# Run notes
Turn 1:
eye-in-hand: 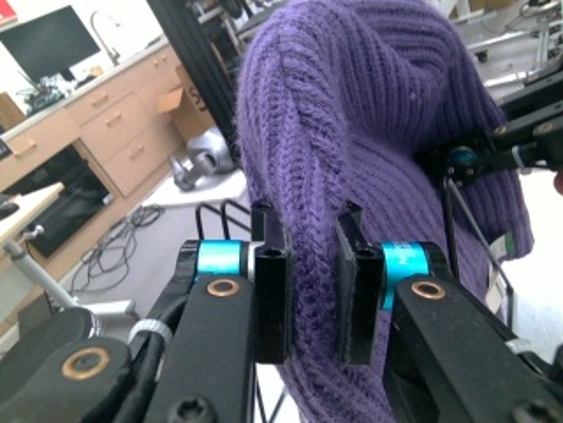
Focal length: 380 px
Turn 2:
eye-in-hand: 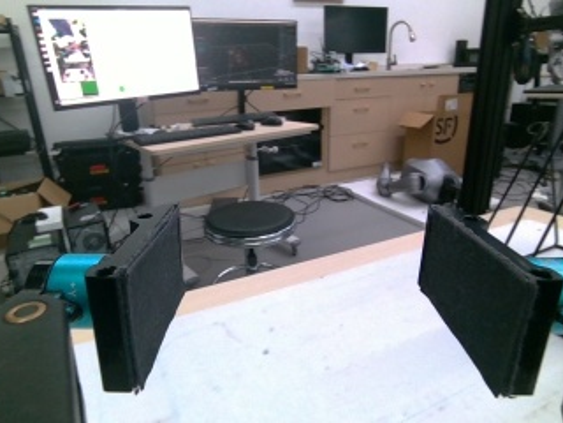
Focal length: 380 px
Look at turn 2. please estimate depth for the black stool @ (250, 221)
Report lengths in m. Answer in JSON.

{"value_m": 1.27}

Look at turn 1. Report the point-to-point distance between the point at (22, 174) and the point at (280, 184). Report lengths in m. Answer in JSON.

{"value_m": 2.52}

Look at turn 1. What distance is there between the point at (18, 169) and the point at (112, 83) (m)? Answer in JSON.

{"value_m": 0.92}

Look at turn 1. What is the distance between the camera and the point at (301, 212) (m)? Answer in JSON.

{"value_m": 0.10}

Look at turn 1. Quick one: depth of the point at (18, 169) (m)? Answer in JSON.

{"value_m": 2.11}

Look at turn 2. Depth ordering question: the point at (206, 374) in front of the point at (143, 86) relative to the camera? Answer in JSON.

{"value": true}

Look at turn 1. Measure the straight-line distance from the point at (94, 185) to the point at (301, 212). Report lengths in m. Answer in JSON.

{"value_m": 2.78}

